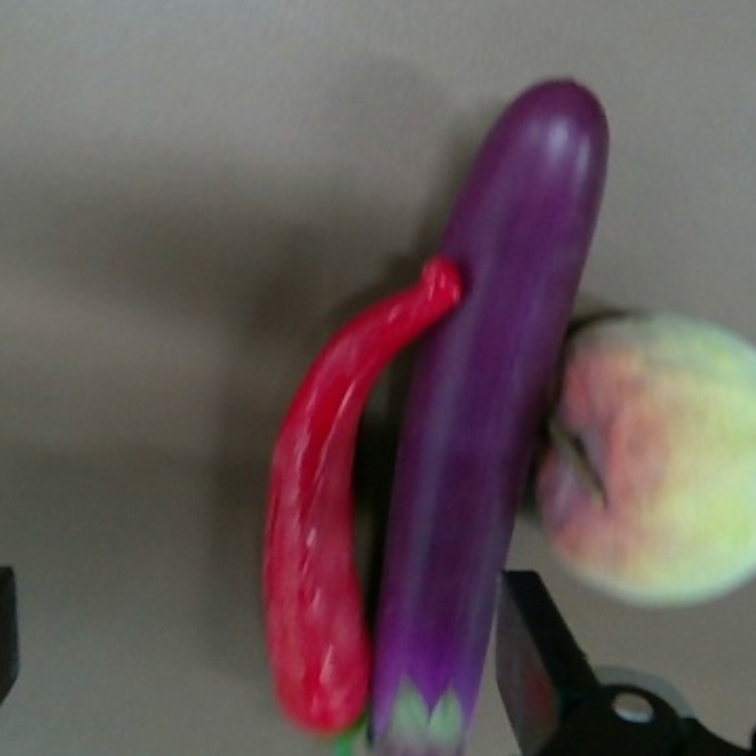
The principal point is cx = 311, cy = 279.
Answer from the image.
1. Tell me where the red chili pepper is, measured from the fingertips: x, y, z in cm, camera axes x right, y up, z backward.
(1.2, -4.3, -8.5)
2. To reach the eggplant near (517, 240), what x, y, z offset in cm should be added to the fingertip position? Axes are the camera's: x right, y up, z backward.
(6.3, 7.2, -4.3)
